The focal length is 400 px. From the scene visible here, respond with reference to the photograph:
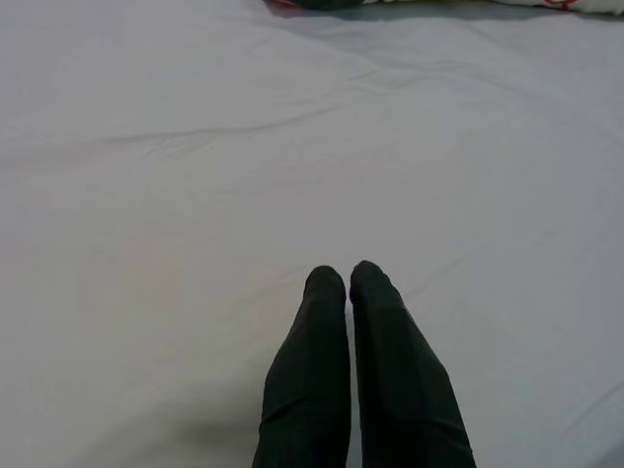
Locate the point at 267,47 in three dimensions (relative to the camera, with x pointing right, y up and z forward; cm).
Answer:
(-2.9, 12.1, 26.0)

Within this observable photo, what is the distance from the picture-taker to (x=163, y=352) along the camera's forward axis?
148mm

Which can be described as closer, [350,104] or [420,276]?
[420,276]

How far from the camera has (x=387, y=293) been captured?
83mm

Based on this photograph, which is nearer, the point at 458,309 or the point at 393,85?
the point at 458,309

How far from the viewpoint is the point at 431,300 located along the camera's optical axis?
0.558 feet

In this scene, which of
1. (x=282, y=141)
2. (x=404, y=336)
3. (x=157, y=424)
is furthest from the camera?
(x=282, y=141)

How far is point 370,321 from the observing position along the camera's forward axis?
7.6 centimetres

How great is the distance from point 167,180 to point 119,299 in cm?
6.5

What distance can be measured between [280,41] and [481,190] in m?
0.161

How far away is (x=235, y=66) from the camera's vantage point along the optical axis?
9.76 inches

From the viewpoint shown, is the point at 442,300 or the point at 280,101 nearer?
the point at 442,300

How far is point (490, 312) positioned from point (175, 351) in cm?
12.8

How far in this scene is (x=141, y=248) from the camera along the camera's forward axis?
176mm

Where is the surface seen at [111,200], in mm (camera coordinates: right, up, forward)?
(-96, 16, 191)

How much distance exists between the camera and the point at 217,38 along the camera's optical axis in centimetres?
26.0

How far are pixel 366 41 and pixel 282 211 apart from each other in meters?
0.154

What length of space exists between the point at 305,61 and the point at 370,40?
52 mm

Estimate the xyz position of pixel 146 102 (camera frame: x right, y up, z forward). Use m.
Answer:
(-0.093, 0.074, 0.224)

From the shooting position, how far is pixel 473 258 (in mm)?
183

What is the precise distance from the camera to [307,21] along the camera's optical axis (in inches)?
10.99

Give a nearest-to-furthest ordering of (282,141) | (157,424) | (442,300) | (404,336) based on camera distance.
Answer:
(404,336), (157,424), (442,300), (282,141)
